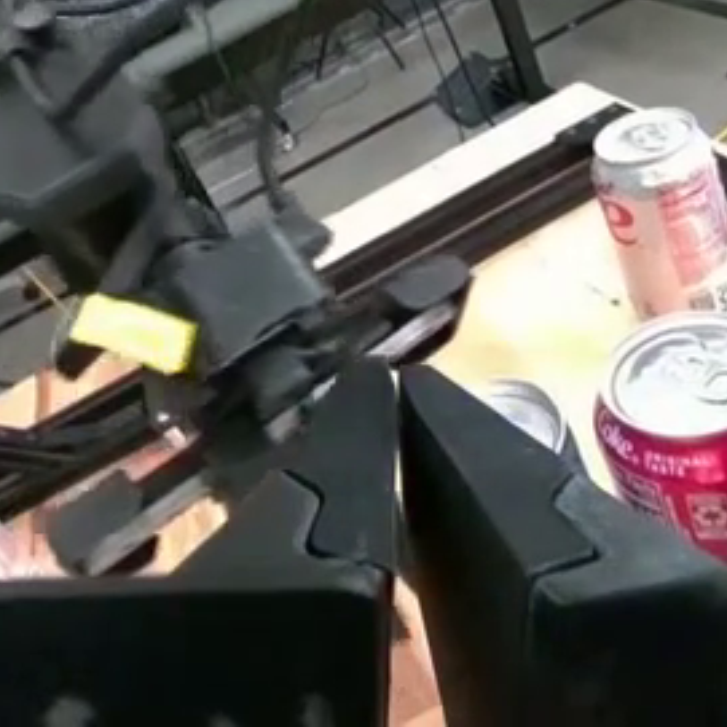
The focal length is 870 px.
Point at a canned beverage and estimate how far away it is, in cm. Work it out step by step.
Pixel: (655, 167)
Opposite edges: (611, 233), (726, 198)
Apparent size = √((726 − 611)² + (233 − 198)²) = 120 px
Actual size ≈ 6.2 cm
Depth = focal length × actual size ÷ apparent size = 870 × 6.2 ÷ 120 = 45.0 cm
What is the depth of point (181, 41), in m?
0.99
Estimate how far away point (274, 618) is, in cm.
3.4
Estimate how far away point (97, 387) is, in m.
0.70
